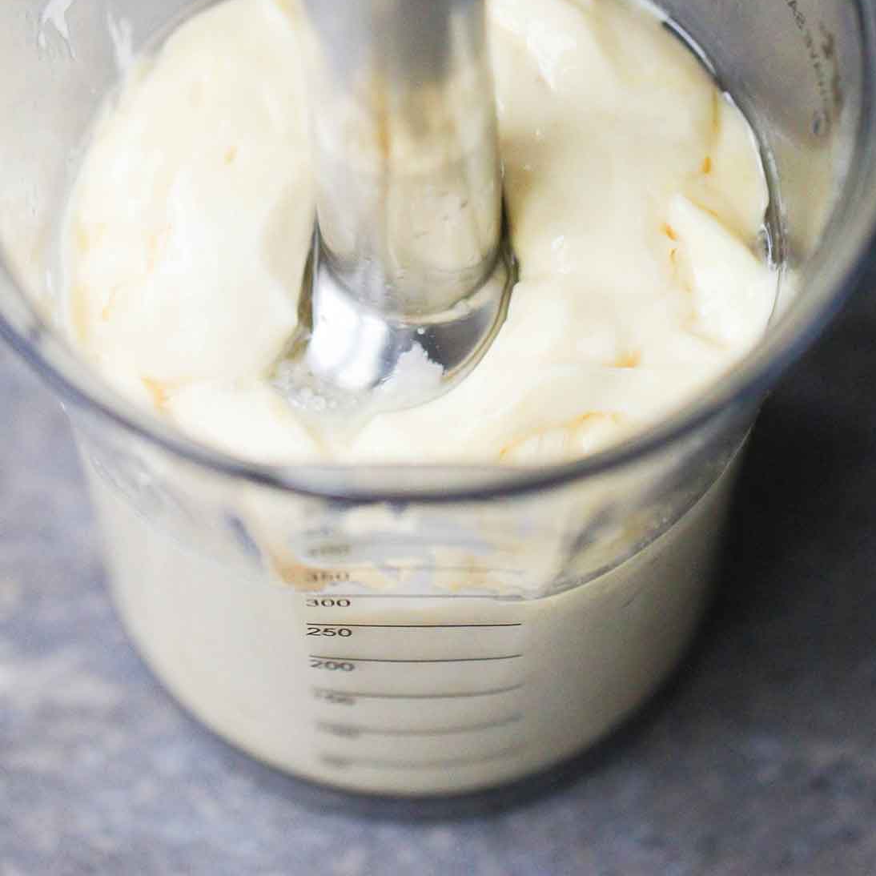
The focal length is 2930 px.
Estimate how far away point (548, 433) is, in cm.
35.1
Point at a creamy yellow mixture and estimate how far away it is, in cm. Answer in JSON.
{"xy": [575, 219], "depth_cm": 36.8}
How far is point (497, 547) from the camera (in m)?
0.332
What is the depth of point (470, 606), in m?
0.347
